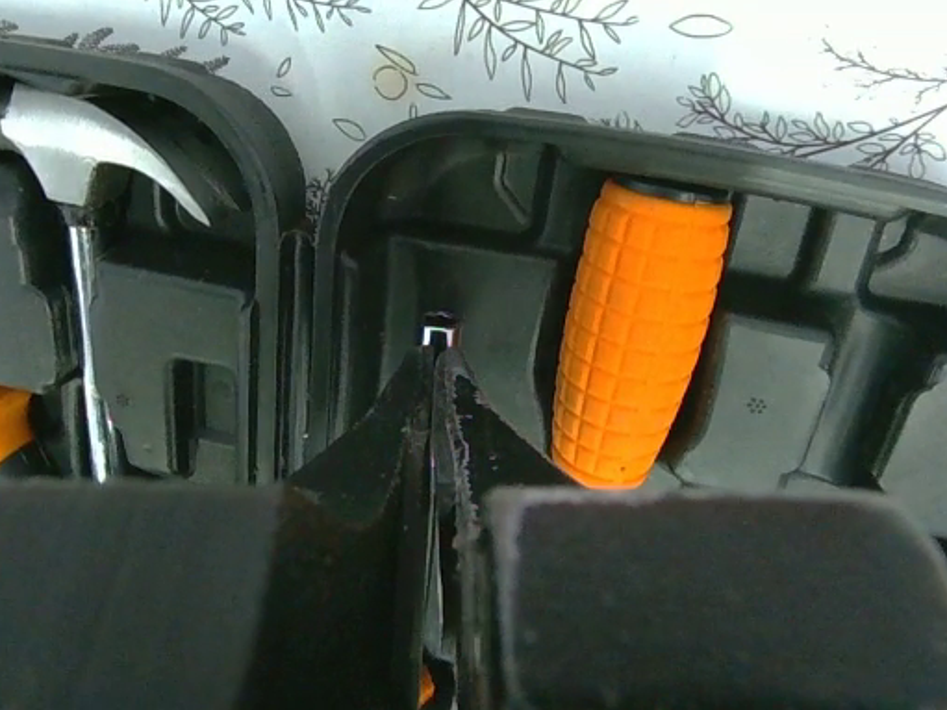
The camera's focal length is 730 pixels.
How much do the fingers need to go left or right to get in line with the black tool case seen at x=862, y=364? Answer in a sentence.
The lateral move that lines the hand up with the black tool case seen at x=862, y=364 is 8.1 centimetres right.
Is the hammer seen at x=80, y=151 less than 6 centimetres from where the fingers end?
no
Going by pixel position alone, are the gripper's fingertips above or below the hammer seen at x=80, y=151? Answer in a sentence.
In the frame, the gripper's fingertips are below the hammer seen at x=80, y=151.
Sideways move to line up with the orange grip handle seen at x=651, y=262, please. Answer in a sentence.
The sideways correction needed to align the end effector with the orange grip handle seen at x=651, y=262 is 3.8 centimetres right.
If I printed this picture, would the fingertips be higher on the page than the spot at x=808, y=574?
Yes.
